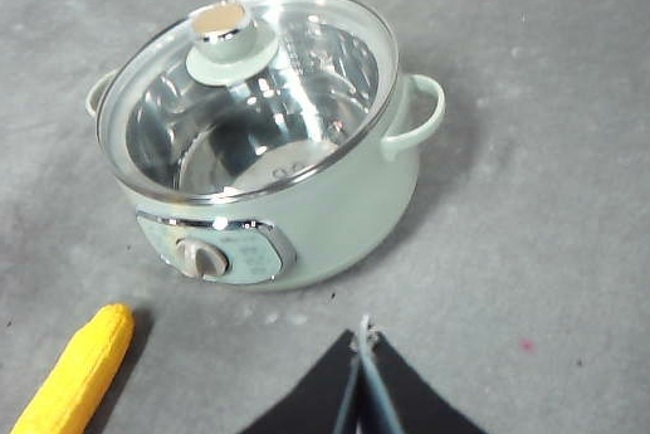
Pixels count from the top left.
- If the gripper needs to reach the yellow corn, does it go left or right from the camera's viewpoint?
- Left
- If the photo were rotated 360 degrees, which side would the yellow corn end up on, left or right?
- Left
